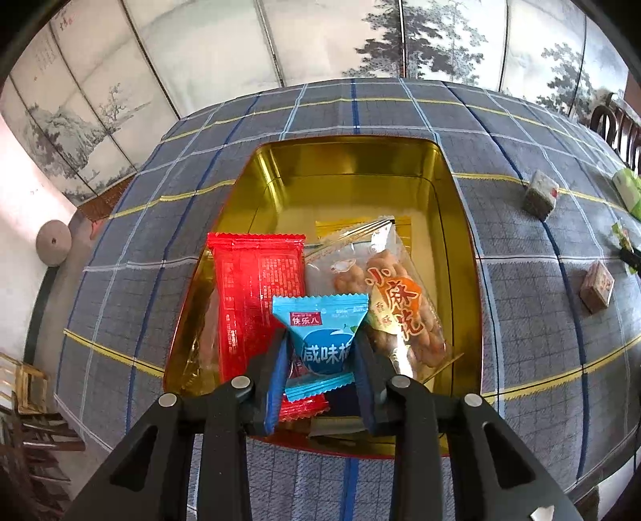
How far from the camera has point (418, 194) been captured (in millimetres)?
217

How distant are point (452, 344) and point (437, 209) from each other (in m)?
0.123

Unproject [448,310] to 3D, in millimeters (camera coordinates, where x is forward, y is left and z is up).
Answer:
(159, -92, -27)

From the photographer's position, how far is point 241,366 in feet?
0.379

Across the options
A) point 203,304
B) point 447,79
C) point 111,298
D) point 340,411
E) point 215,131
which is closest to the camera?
point 340,411

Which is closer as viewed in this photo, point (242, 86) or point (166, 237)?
point (166, 237)

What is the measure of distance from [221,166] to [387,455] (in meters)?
0.357

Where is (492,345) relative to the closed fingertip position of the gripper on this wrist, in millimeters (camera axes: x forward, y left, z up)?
(10, -125, -18)

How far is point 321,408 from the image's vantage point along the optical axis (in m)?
0.122

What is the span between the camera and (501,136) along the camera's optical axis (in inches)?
10.07

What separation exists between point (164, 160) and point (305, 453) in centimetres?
50.1

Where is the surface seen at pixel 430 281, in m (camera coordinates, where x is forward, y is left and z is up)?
(0.174, -0.084, -0.006)

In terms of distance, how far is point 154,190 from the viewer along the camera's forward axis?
12.44 inches

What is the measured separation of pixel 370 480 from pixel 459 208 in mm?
189

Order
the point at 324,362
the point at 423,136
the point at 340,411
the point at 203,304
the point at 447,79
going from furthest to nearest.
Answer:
the point at 447,79, the point at 423,136, the point at 203,304, the point at 340,411, the point at 324,362

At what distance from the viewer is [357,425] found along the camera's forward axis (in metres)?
0.122

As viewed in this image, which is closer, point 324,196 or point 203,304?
point 203,304

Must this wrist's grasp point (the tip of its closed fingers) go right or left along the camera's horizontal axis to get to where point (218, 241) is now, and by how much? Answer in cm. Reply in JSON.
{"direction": "left", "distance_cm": 5.9}

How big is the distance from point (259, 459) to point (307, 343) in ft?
0.346

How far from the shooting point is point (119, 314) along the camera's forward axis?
210 millimetres

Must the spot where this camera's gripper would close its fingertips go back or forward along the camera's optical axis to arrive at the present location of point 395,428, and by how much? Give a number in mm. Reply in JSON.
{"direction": "back", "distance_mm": 67}

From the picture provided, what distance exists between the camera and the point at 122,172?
3.493ft

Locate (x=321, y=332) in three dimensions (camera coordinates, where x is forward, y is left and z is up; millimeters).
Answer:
(104, -1, -26)

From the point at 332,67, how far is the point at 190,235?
90.6cm

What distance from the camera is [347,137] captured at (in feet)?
0.654

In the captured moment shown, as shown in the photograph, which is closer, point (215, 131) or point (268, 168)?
point (268, 168)

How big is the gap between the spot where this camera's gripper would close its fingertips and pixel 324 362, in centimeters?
2.4
